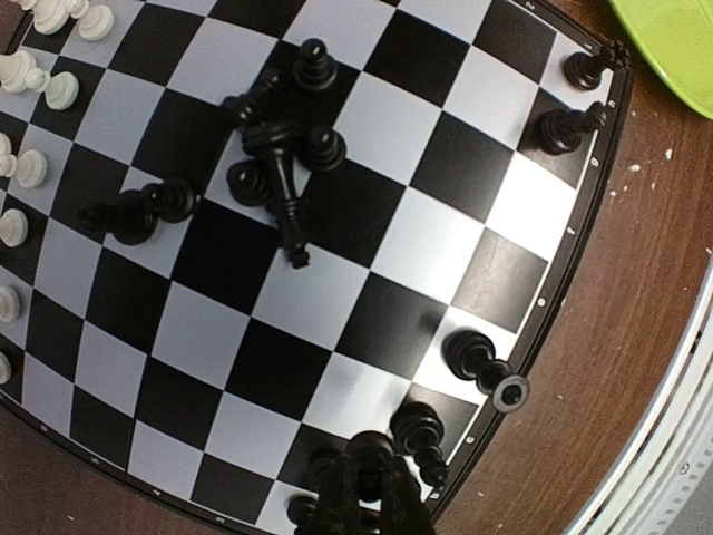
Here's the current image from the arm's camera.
Operator: depth from camera for the board near (x=435, y=239)
Robot: about 5.1 in
Operator: Estimate the camera's range to pixel (x=373, y=233).
Robot: about 5.0 in
Operator: Pixel (x=277, y=304) is how far from the camera?
Robot: about 5.0 in
Operator: Report the point-to-point distance between pixel (x=622, y=319) and the board near (x=435, y=239).
Robot: about 4.6 in
